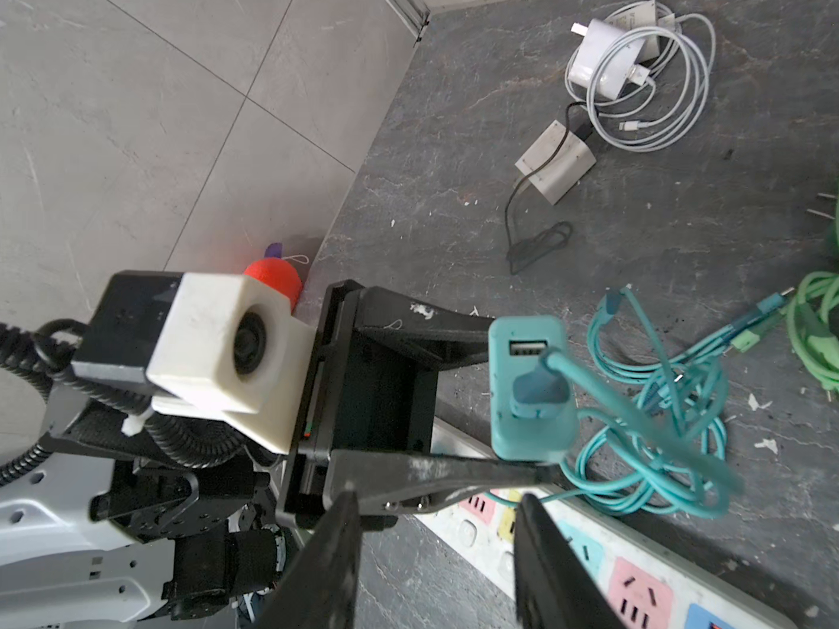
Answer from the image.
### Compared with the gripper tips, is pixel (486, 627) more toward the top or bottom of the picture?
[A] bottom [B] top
[A] bottom

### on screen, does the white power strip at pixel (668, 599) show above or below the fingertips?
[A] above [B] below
[B] below

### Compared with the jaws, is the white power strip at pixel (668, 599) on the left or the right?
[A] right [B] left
[A] right

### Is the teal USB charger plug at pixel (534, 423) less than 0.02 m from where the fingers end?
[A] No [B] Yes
[A] No

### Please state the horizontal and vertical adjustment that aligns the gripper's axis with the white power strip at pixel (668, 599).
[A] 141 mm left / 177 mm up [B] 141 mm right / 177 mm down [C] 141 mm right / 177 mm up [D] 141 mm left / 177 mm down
[B] 141 mm right / 177 mm down

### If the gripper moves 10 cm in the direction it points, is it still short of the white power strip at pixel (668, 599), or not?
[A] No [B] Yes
[A] No

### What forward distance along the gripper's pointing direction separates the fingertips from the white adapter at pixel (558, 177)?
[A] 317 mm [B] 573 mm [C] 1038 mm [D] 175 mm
[A] 317 mm

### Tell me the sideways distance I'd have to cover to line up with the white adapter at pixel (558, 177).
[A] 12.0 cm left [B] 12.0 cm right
[B] 12.0 cm right

